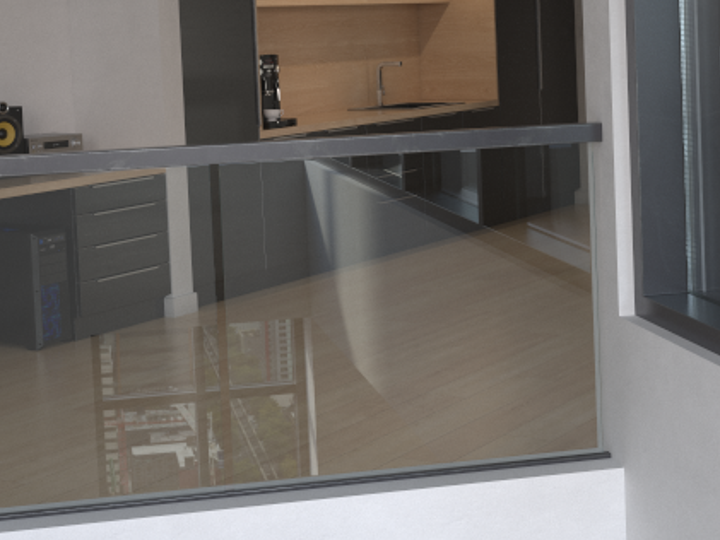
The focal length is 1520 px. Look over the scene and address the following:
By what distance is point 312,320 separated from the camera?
154 inches

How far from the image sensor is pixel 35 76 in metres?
7.41

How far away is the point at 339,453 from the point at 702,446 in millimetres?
959

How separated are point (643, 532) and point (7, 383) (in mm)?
1639

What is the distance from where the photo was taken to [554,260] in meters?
4.02

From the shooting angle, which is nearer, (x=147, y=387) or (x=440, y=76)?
(x=147, y=387)

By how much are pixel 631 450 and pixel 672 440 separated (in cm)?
29

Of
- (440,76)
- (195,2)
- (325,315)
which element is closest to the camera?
(325,315)

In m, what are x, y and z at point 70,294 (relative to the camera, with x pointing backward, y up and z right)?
(-3.78, -0.06, -0.72)

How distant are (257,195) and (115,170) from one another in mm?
362

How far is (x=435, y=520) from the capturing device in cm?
395

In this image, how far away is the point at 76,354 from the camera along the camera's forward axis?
3809mm

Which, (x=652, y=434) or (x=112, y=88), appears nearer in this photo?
(x=652, y=434)

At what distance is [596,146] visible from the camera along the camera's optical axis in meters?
4.02

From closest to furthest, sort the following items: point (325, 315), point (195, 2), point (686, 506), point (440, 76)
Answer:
1. point (686, 506)
2. point (325, 315)
3. point (195, 2)
4. point (440, 76)

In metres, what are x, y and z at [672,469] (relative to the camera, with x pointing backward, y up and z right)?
(-3.69, -0.47, 0.75)

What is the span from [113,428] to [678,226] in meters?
1.52

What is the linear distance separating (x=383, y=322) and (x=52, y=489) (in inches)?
36.5

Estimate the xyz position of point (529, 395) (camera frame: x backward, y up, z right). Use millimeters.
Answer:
(-4056, -329, 447)

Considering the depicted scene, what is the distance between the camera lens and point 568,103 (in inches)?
432

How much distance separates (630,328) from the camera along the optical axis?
389 centimetres

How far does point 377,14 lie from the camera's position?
988 centimetres

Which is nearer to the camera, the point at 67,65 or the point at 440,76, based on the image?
the point at 67,65
